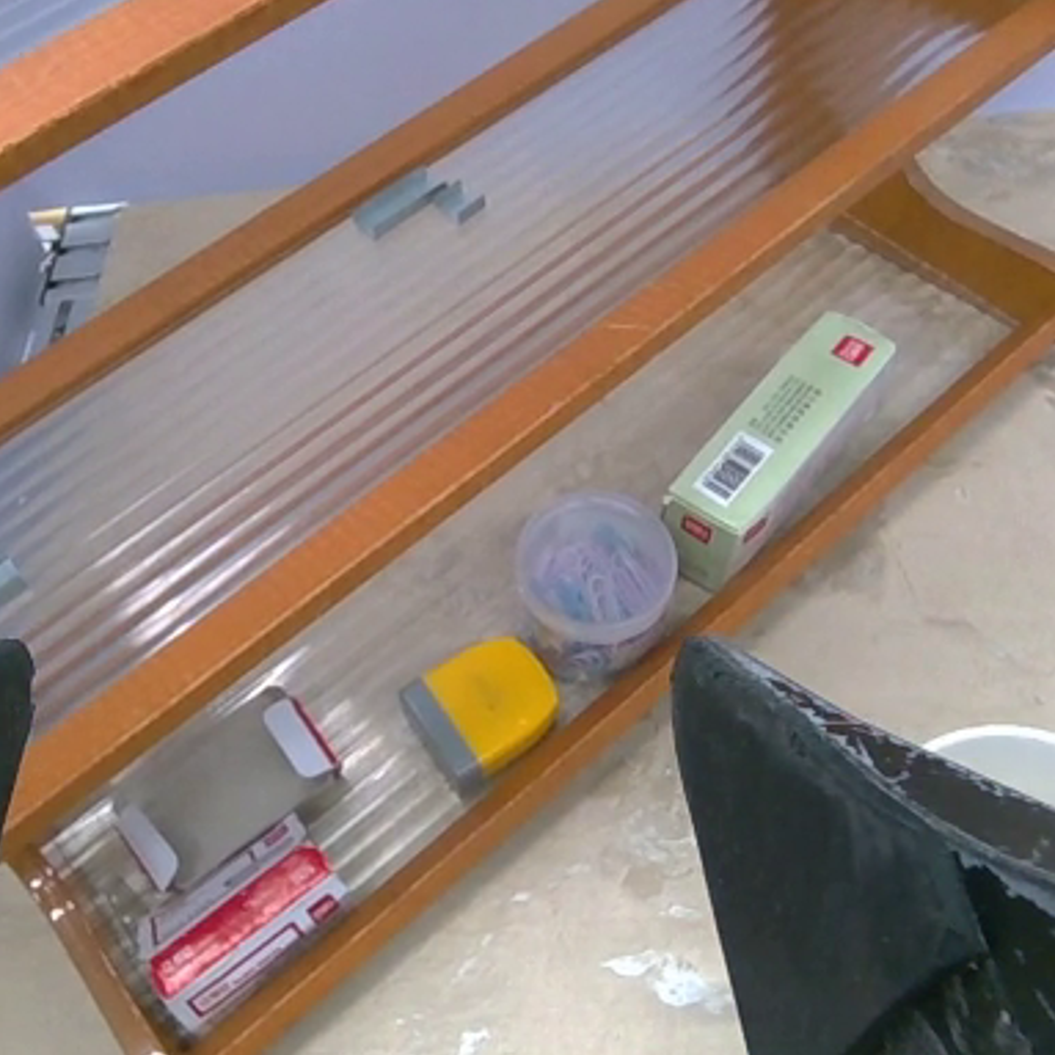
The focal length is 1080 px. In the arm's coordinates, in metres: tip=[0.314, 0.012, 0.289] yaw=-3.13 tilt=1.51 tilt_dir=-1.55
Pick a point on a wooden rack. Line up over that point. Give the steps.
Wooden rack: at (422, 141)
Where the gripper would land: (511, 1052)
Offset right in the image ≈ 0.000 m
Offset up in the image ≈ 0.270 m
Image right, in the arm's axes = (cos(yaw), sin(yaw)) = (cos(-3.13), sin(-3.13)) = (-1.000, -0.012)
Image up, in the arm's axes = (-sin(yaw), cos(yaw)) = (0.012, -1.000)
Move = offset right × image right + offset up × image up = 0.000 × (-1.000, -0.012) + 0.270 × (0.012, -1.000) = (0.003, -0.270) m
Goal = tip + move = (0.314, 0.012) + (0.003, -0.270) = (0.317, -0.258) m
Distance to move = √(0.003² + (-0.270)²) = 0.270 m
Lined up before moving (within 0.02 m)? 0.270 ≥ 0.02, so no
